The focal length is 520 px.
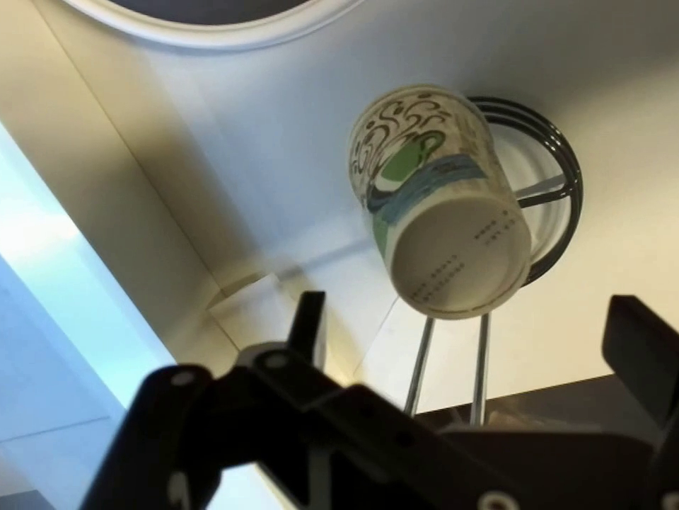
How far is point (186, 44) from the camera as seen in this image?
1.353 feet

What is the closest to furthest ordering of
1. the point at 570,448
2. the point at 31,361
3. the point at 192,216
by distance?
the point at 570,448 → the point at 192,216 → the point at 31,361

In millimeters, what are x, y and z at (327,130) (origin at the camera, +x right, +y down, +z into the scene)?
(-10, -105, 439)

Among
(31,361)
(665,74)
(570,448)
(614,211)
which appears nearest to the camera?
(570,448)

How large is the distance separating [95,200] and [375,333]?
28.4cm

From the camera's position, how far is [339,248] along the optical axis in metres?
0.489

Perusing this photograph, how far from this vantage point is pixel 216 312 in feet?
1.710

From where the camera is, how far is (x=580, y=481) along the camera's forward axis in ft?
0.268

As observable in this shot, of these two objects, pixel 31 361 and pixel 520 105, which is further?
pixel 31 361

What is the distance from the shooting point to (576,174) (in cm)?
38.7

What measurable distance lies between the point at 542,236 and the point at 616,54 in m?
0.144

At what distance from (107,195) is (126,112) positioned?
0.258 feet

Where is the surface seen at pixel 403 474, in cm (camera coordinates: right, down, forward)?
(0.9, 3.2, 7.5)

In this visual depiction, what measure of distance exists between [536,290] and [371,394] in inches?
15.46

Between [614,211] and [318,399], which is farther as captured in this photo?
[614,211]

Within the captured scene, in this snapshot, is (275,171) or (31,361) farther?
(31,361)

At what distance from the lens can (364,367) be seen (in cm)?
54.2

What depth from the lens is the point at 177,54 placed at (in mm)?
444

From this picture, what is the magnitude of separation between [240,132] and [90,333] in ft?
0.779

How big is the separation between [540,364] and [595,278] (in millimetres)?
102

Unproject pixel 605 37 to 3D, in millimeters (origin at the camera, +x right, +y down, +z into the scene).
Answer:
(184, -150, 351)

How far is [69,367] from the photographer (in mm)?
551

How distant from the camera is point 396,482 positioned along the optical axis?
0.076 m
